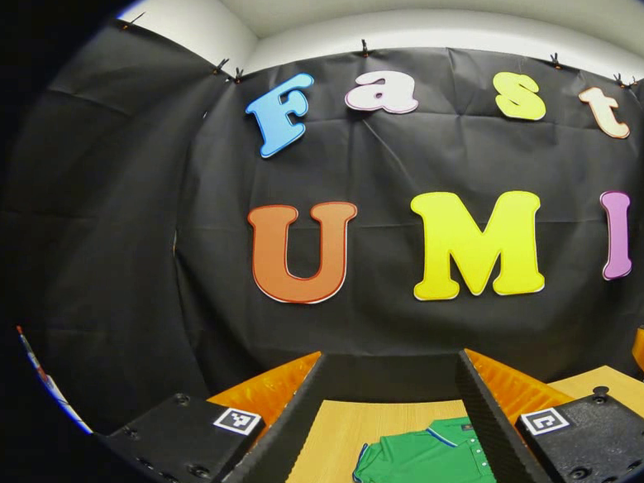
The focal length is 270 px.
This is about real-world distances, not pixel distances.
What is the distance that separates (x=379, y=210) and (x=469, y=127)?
15.09 inches

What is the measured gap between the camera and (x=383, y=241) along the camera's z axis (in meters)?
0.629

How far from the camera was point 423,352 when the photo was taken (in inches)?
22.04

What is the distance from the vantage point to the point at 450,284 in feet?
1.856

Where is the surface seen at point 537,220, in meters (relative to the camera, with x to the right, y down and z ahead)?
(0.536, -0.068, 0.503)

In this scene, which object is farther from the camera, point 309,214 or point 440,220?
point 309,214

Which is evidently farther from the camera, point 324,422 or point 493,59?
point 493,59

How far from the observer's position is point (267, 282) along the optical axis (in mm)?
704

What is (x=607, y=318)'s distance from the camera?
381mm

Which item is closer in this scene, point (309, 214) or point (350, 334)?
point (350, 334)

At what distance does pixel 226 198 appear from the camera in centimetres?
75.7

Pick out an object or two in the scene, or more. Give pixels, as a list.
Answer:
- shirt [435, 480]

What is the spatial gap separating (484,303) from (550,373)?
1.139 feet

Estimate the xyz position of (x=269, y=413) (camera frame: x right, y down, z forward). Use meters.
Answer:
(-0.027, 0.073, 0.082)

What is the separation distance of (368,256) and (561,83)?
3.322 ft

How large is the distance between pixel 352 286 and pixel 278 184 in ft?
1.251

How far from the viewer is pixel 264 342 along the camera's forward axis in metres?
0.691

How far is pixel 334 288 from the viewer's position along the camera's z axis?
0.652 metres
